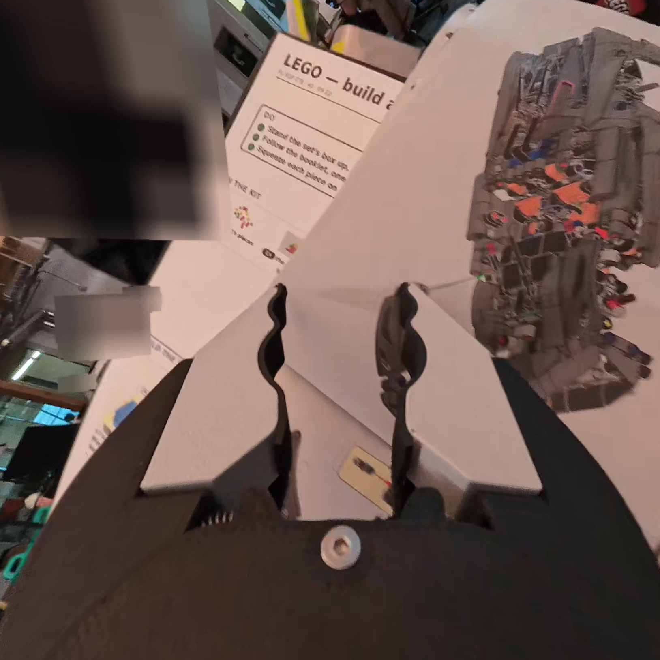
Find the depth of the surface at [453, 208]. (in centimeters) 15.2 centimeters
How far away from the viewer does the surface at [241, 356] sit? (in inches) 3.7 inches
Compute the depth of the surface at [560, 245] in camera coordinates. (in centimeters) 14.0 centimeters
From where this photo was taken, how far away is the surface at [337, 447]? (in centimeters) 15.9 centimeters
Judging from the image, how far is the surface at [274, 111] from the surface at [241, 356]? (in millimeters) 172 millimeters
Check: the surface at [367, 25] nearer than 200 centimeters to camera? no
